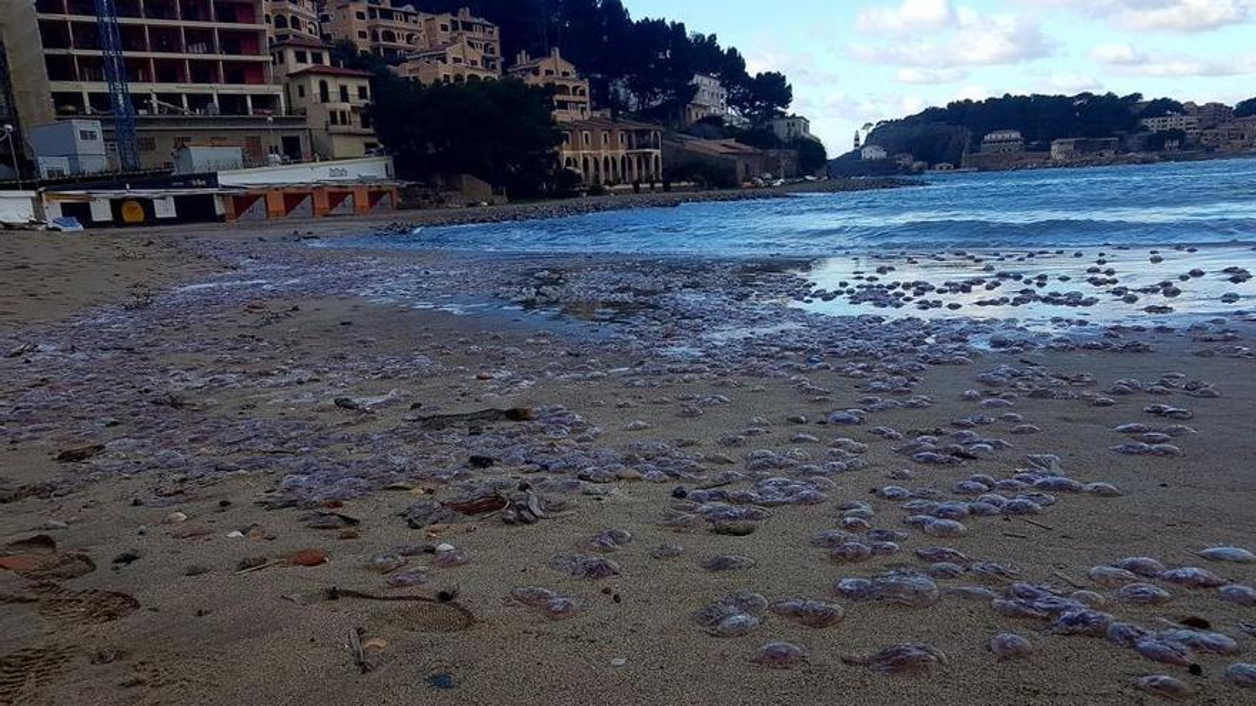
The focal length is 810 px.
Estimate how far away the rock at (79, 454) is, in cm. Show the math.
Edges: (54, 458), (104, 449)
Real span ≈ 36.1 cm
Span in pixels = √((104 − 54)² + (458 − 449)²) = 51 px
Distance from the camera = focal length × real span ÷ span in pixels = 810 × 36.1 ÷ 51 = 573.4 cm
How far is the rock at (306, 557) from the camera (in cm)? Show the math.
Edges: (289, 558), (327, 558)
Real span ≈ 18.0 cm
Span in pixels = 327 − 289 = 38 px
Distance from the camera = focal length × real span ÷ span in pixels = 810 × 18.0 ÷ 38 = 383.7 cm
